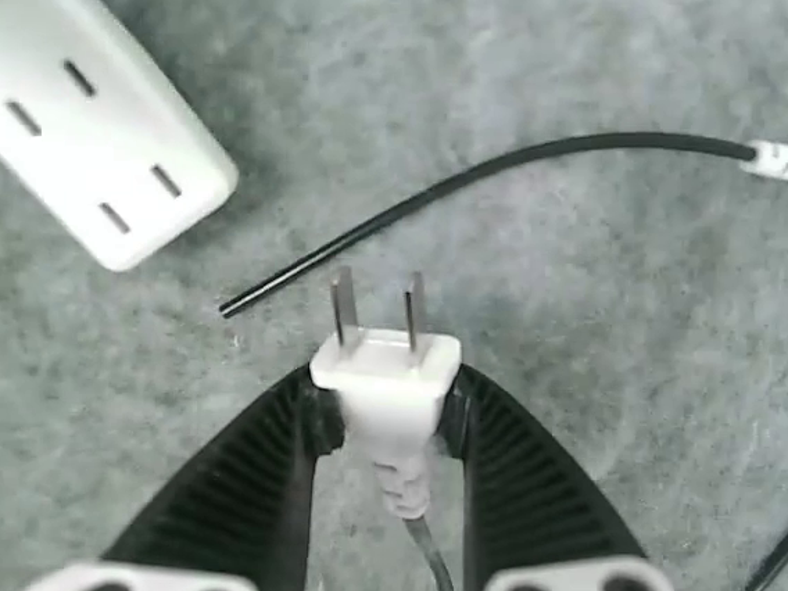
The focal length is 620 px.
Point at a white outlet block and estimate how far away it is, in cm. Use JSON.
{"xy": [93, 114], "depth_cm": 11.1}
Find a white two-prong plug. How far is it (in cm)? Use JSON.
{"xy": [387, 371], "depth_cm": 11.6}
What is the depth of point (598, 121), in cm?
14.8
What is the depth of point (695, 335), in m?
0.172
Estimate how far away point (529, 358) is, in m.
0.165
